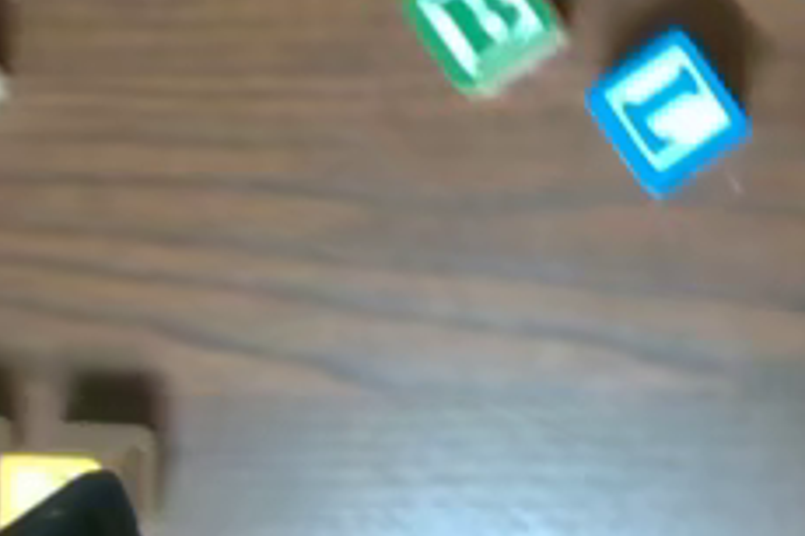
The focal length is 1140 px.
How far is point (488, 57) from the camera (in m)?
0.286
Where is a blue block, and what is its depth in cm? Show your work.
Location: (666, 110)
Endpoints: (630, 61), (705, 166)
Span in the image = sqrt((705 - 630)^2 + (166 - 61)^2) = 129 px
True span: about 3.2 cm
Depth = focal length * true span / span in the image = 1140 * 3.2 / 129 = 28.3 cm
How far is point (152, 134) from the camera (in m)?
0.327
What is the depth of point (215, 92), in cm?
32.5
